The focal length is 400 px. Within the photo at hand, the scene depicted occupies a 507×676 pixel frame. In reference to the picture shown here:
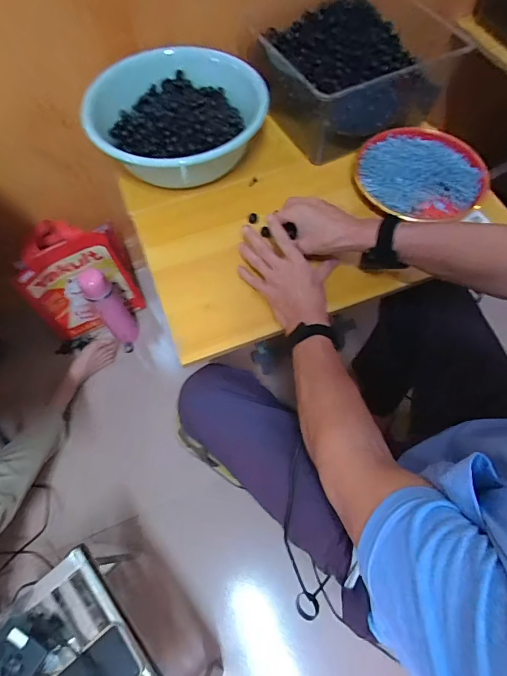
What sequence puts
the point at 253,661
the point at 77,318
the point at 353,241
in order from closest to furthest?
1. the point at 353,241
2. the point at 253,661
3. the point at 77,318

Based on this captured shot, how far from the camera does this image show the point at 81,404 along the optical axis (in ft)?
3.28

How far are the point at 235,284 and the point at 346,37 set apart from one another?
17.29 inches

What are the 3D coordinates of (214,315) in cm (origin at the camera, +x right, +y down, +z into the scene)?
(-5.8, -3.3, 59.0)

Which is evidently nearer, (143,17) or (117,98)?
(117,98)

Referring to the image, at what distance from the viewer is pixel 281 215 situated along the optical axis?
1.873 feet

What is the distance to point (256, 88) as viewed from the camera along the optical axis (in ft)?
2.21

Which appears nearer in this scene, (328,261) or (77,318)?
(328,261)

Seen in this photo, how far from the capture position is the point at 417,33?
2.466 ft

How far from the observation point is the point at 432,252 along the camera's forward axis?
47.8cm

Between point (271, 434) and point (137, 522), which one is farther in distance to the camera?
point (137, 522)

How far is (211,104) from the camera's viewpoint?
681 millimetres

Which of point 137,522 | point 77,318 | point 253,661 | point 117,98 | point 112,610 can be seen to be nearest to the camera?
point 112,610

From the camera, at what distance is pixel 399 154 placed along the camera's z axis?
62.0cm

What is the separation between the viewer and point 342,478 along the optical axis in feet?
1.04

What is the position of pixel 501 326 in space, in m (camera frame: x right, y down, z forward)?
(0.417, -0.020, 0.671)

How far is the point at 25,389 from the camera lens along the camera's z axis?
43.16 inches

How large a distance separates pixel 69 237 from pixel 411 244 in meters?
0.73

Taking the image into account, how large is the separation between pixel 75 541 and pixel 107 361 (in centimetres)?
41.8

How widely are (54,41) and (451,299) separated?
2.618ft

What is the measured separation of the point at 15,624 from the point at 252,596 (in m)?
0.48

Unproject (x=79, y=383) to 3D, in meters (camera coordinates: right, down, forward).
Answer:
(-0.441, 0.116, 1.008)

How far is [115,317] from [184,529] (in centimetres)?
54.3
